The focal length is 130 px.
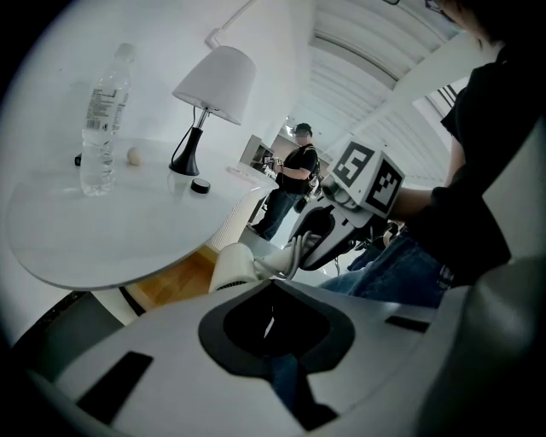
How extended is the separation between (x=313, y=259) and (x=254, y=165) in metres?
1.680

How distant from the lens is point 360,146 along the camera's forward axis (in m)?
0.129

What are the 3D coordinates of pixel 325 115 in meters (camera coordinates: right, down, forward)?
(1.290, -2.454, 2.496)

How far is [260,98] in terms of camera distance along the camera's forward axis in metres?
0.967

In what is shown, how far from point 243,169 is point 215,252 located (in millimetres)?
593

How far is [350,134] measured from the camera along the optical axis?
2.382 metres

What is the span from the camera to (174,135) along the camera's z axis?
0.530 metres

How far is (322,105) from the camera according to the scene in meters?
2.211

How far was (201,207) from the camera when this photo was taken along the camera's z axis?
0.254 m

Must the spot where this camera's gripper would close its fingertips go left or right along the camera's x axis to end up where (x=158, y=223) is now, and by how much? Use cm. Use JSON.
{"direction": "left", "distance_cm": 18.4}

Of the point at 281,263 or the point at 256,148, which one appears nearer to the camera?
the point at 281,263

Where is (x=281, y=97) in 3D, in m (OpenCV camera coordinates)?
(0.128, -1.526, 1.289)

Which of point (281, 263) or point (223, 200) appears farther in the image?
point (223, 200)

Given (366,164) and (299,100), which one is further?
(299,100)

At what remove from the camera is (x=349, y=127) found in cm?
234.4

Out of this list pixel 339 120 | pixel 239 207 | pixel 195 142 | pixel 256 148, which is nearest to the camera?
pixel 195 142

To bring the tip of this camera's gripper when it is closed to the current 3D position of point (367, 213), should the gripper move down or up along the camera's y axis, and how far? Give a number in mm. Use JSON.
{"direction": "up", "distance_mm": 58}

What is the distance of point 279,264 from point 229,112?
34.8 cm

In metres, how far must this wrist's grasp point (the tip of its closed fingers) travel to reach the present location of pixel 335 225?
0.111

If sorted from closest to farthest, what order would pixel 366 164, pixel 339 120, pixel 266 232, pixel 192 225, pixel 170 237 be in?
pixel 366 164, pixel 170 237, pixel 192 225, pixel 266 232, pixel 339 120

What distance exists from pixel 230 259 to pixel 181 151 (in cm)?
61.0

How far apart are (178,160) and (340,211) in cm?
43.7

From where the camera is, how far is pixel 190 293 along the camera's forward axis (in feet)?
0.963

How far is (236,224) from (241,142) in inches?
35.29

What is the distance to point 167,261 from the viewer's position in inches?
5.06

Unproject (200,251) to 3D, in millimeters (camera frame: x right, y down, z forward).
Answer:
(-219, 104, 358)

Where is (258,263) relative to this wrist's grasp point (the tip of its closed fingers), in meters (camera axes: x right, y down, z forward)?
(-0.029, 0.017, 0.080)
